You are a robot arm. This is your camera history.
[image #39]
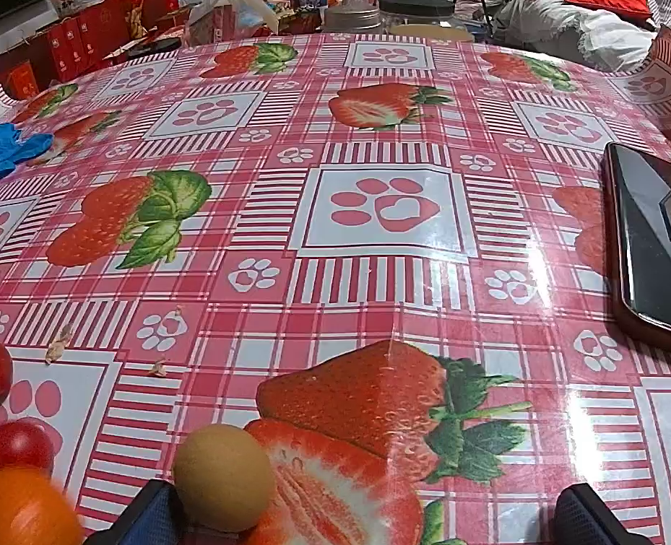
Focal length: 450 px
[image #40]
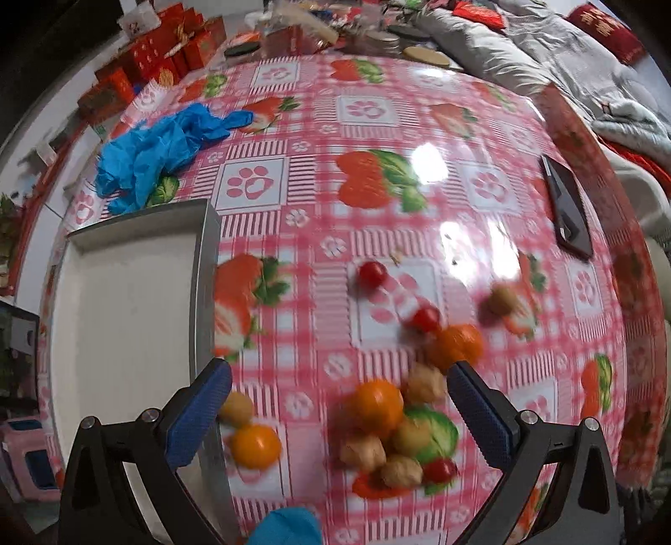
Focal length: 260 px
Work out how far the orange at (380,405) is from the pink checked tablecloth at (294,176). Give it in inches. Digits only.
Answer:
8.4
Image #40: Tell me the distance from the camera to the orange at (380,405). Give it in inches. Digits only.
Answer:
5.8
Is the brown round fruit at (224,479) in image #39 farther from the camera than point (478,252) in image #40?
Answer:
nope
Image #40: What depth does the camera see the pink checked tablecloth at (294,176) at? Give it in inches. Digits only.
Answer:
9.2
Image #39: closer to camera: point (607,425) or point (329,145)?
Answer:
point (607,425)
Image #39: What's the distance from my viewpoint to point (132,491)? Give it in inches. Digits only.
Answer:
4.3
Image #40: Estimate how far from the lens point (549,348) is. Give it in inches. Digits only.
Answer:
7.6
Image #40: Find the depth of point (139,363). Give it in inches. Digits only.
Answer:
6.6
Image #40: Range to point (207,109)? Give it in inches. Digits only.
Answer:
9.9
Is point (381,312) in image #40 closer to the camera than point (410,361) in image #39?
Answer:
nope
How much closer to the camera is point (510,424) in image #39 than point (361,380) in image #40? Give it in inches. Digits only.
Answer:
2.4
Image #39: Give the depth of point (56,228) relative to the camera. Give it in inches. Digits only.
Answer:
8.4
